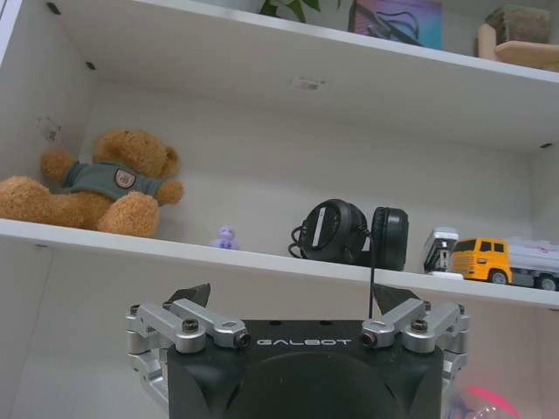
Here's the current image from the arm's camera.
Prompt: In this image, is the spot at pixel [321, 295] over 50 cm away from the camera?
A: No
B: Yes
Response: B

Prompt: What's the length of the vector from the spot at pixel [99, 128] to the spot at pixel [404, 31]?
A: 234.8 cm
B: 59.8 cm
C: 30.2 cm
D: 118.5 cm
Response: B

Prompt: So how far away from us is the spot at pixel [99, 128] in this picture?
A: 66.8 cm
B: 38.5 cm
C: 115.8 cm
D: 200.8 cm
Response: A

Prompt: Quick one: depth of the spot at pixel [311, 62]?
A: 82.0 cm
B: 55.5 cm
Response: B

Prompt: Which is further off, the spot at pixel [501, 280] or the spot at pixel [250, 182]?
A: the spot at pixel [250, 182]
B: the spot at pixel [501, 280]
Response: A

